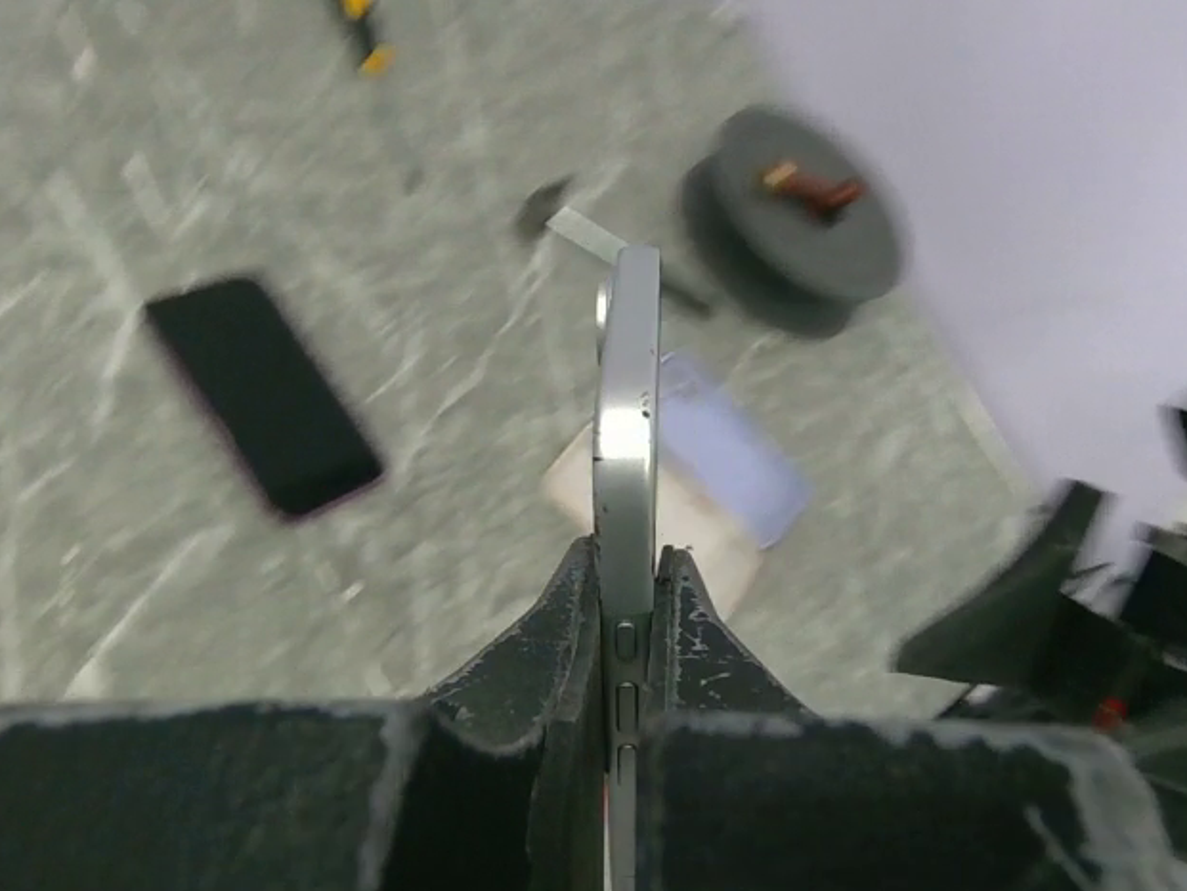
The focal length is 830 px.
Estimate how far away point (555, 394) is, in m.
0.558
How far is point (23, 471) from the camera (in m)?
0.387
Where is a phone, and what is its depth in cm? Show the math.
Pixel: (224, 333)
Endpoints: (195, 287), (337, 500)
Size in the image = √((337 - 195)² + (500 - 287)²) = 256 px
Actual size ≈ 14.4 cm
Distance from the camera = focal length · actual size / size in the image = 830 · 14.4 / 256 = 46.7 cm
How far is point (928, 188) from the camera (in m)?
0.813
